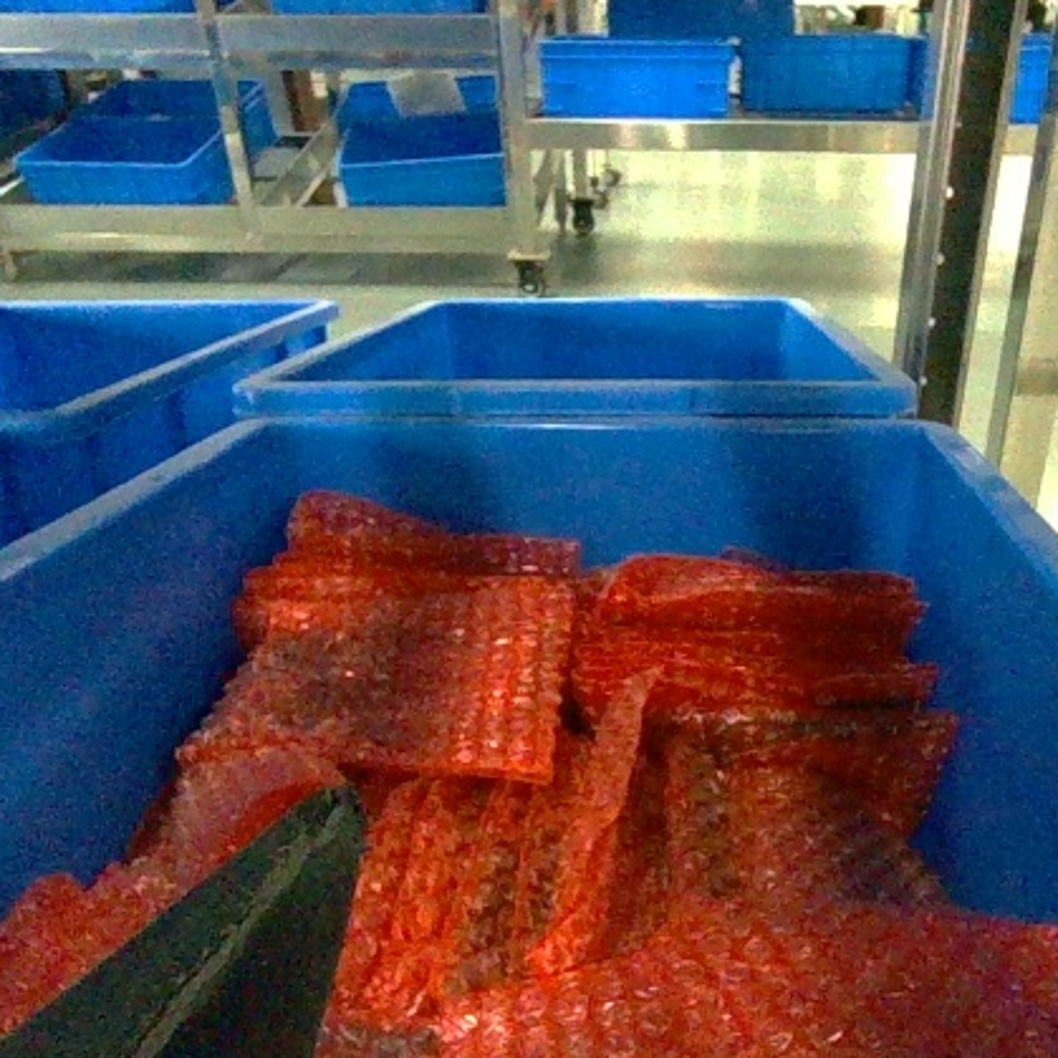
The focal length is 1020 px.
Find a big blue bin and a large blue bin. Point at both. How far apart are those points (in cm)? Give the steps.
Big blue bin: pixel (79, 357), depth: about 94.0 cm
Large blue bin: pixel (460, 357), depth: about 93.9 cm
Gap in the image plane: about 35.7 cm
Depth gap = 94.0 - 93.9 = 0.1 cm
Distance = sqrt(gap in the image plane^2 + depth gap^2) = sqrt(35.7^2 + 0.1^2) = 35.7 cm
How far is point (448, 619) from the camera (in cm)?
42.5
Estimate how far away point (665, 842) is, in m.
0.343
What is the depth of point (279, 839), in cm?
8.8
